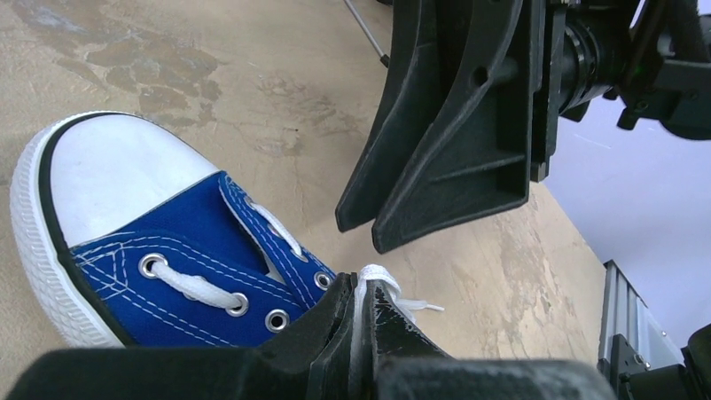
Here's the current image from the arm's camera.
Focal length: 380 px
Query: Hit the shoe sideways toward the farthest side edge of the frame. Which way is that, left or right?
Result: right
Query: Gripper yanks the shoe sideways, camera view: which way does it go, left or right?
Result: right
